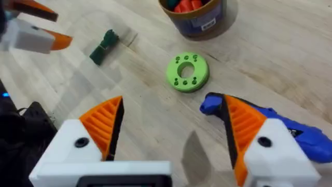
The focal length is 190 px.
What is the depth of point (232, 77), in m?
0.376
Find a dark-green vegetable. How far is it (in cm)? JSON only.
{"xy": [104, 46], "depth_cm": 50.8}
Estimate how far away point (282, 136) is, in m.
0.116
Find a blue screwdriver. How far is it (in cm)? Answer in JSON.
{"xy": [315, 142], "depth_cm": 26.1}
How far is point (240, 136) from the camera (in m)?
0.126
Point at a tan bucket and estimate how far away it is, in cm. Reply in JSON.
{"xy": [200, 18], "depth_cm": 35.8}
